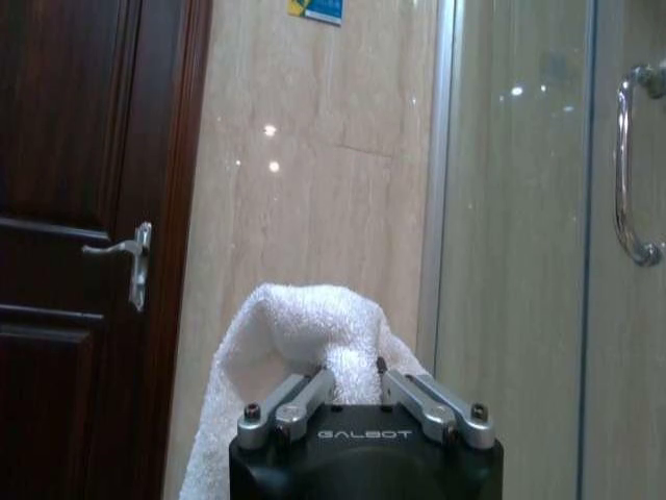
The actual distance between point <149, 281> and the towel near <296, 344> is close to 0.693 m.
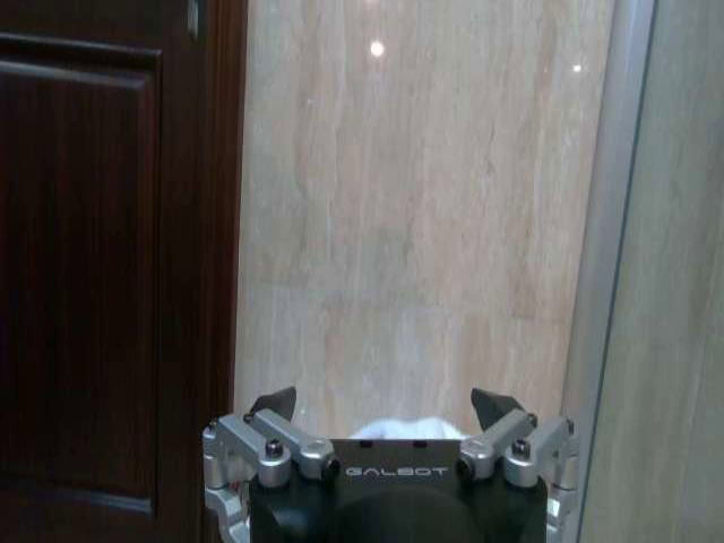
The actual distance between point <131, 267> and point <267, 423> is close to 0.657 m.
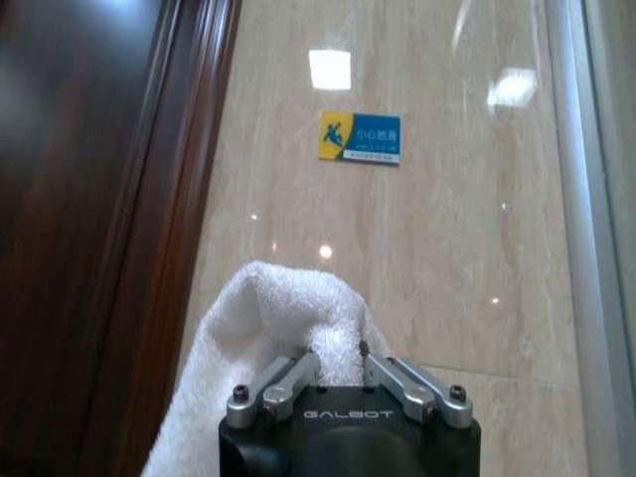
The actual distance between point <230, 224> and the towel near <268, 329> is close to 0.328 m.
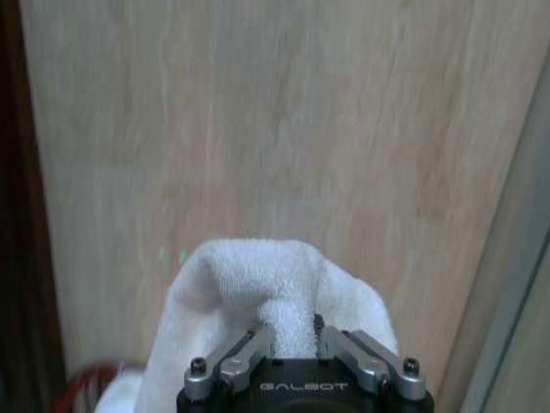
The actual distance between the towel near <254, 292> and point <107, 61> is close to 0.250 m.
